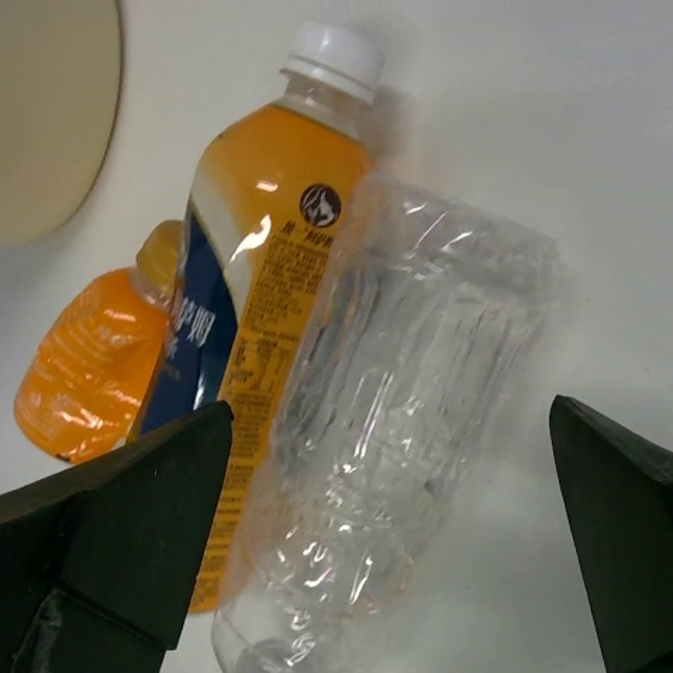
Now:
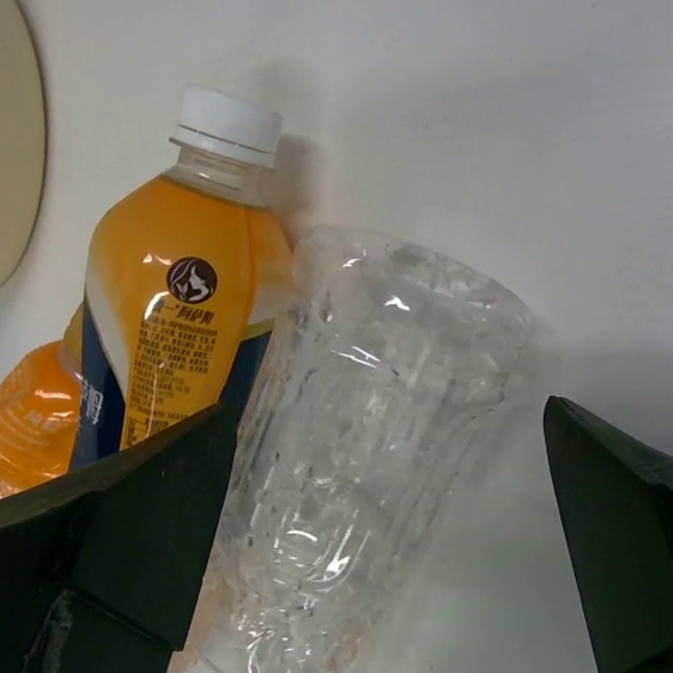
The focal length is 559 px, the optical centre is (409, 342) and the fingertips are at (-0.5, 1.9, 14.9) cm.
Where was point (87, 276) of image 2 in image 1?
[197, 197]
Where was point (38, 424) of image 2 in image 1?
[106, 339]
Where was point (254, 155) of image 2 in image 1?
[360, 90]
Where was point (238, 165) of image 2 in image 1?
[345, 99]
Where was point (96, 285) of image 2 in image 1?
[216, 204]
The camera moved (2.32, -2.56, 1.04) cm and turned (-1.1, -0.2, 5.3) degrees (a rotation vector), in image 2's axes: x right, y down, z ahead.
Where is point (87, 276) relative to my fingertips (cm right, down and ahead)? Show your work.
Match in image 1: (197, 197)
Lens distortion: small
With the camera's turn undone = (197, 197) rotated by (1.1, 0.2, -5.3) degrees = (185, 206)
Disparity in x = 185 - 87 = 98 px
Pixels from centre = 185 - 409 = -224 px
Depth = (focal length * move right - pixels from centre * move ahead) / disparity = (559 * 2.32 - (-224) * 1.04) / 98 = (1296.88 - (-232.96)) / 98 = 1529.84 / 98 = 15.6 cm
Right of the camera = (x - centre x) * depth / focal length = (87 - 409) * 15.6 / 559 = -9.0 cm
Down from the camera = (y - centre y) * depth / focal length = (276 - 342) * 15.6 / 559 = -1.8 cm
From the fingertips = (right, down, depth) - fingertips = (-9.0, -1.8, 15.6) - (-0.5, 1.9, 14.9) = (-8.5, -3.7, 0.7) cm
Between the fingers? no
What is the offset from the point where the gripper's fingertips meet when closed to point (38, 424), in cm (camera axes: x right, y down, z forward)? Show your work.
Match in image 1: (106, 339)
Lens distortion: small
With the camera's turn undone = (106, 339) rotated by (1.1, 0.2, -5.3) degrees = (109, 356)
Disparity in x = 109 - 38 = 71 px
Pixels from centre = 109 - 409 = -300 px
Depth = (focal length * move right - pixels from centre * move ahead) / disparity = (559 * 2.32 - (-300) * 1.04) / 71 = (1296.88 - (-312)) / 71 = 1608.88 / 71 = 22.7 cm
Right of the camera ~ -15.3 cm
Down from the camera ~ 3.4 cm
From the fingertips = (right, down, depth) - fingertips = (-15.3, 3.4, 22.7) - (-0.5, 1.9, 14.9) = (-14.8, 1.5, 7.8) cm
Between the fingers? no
